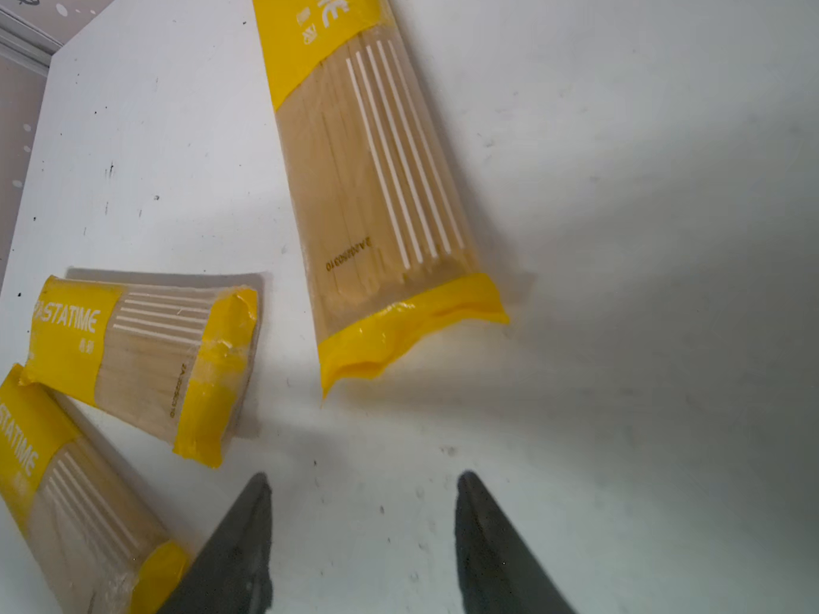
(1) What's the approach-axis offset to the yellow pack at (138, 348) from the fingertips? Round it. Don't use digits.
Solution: Fifteen centimetres
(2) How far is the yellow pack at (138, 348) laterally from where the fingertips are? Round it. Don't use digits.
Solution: Left fourteen centimetres
